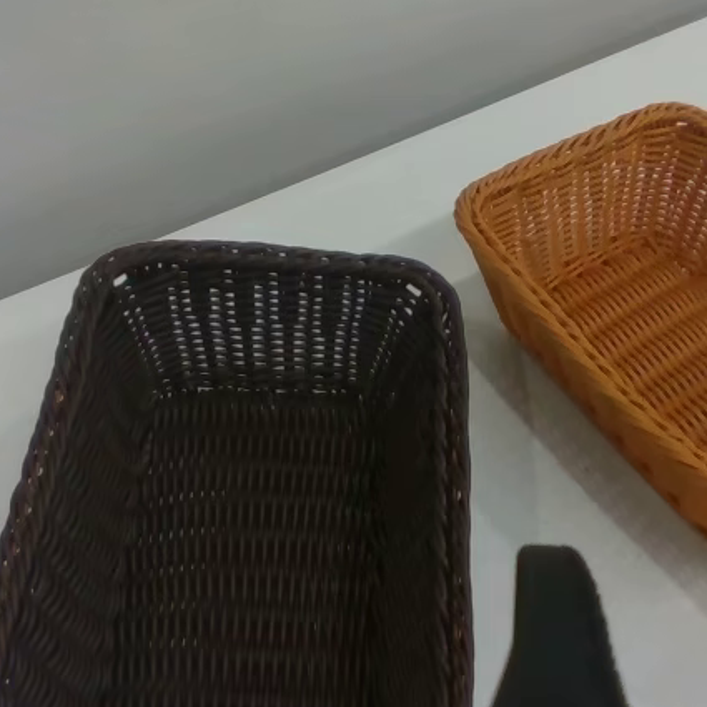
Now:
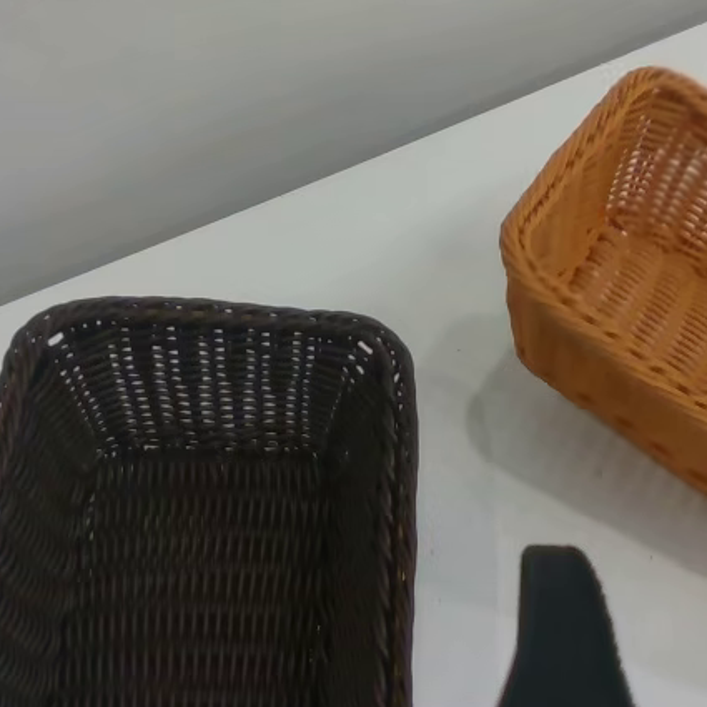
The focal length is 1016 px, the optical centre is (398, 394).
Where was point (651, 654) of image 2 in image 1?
[640, 654]
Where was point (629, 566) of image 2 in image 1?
[618, 566]
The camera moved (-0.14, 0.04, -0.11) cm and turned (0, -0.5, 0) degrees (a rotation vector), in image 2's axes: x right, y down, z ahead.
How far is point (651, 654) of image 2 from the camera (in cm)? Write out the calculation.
Same point in image 1: (640, 654)
Lens distortion: small
With the camera's turn undone = (640, 654) rotated by (0, 0.5, 0) degrees = (649, 655)
Parallax in x = 649 - 651 = -2 px, too small to triangulate
Depth: about 52.7 cm
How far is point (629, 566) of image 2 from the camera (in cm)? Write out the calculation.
Same point in image 1: (618, 566)
Lens distortion: small
With the camera's turn undone = (618, 566) rotated by (0, 0.5, 0) degrees = (627, 566)
Parallax in x = 627 - 629 = -2 px, too small to triangulate
Depth: about 55.9 cm
